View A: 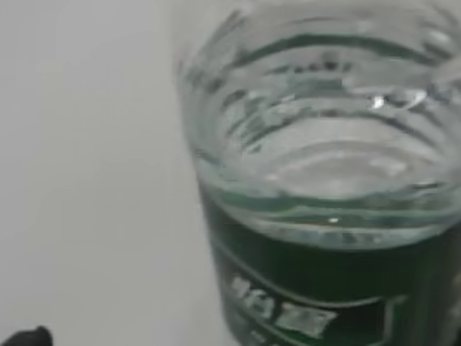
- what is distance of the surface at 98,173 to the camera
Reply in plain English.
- The image puts the surface at 98,173 at a depth of 9.5 inches.
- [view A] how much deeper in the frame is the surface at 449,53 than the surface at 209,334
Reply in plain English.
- The distance from the camera to the surface at 449,53 exceeds that to the surface at 209,334 by 3.1 inches.
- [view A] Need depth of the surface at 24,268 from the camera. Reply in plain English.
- The camera sees the surface at 24,268 at a depth of 8.5 inches.
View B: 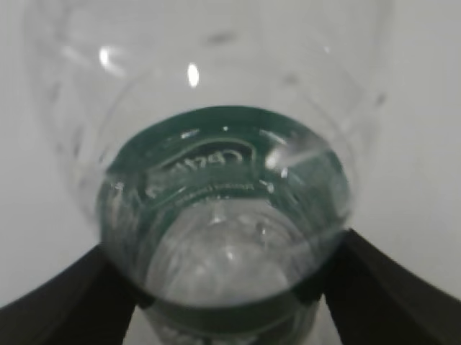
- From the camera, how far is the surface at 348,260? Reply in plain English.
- The surface at 348,260 appears at a camera distance of 3.8 inches.
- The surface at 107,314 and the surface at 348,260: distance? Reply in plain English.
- As the crow flies, the surface at 107,314 to the surface at 348,260 is 2.5 inches.
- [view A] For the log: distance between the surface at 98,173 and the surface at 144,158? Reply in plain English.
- The surface at 98,173 and the surface at 144,158 are 0.6 inches apart.
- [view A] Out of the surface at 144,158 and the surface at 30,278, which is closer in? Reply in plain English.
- Looking at the surface at 144,158 and the surface at 30,278, the camera sits closer to the surface at 30,278.
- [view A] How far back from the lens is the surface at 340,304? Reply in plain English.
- The camera is separated from the surface at 340,304 by 5.1 inches.
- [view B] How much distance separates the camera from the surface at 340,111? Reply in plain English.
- The distance between the lens and the surface at 340,111 is 9.8 inches.
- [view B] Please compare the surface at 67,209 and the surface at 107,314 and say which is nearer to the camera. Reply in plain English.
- Of the surface at 67,209 and the surface at 107,314, the one in front from the camera's view is the surface at 107,314.
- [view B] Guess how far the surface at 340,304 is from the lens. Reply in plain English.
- The depth at the surface at 340,304 is 4.1 inches.
